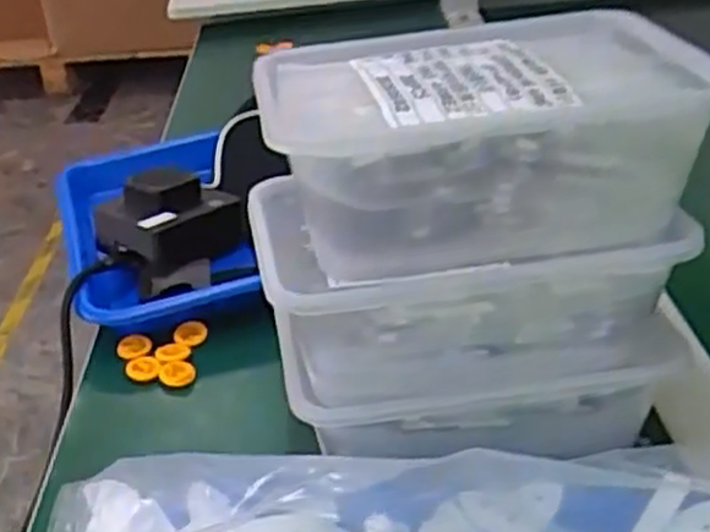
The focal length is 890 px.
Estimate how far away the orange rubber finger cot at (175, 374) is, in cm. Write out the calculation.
Opposite edges: (158, 374), (196, 374)
True size: about 2.2 cm
Size in pixels = 196 - 158 = 38 px
Distance from the camera = focal length * true size / size in pixels = 890 * 2.2 / 38 = 51.5 cm
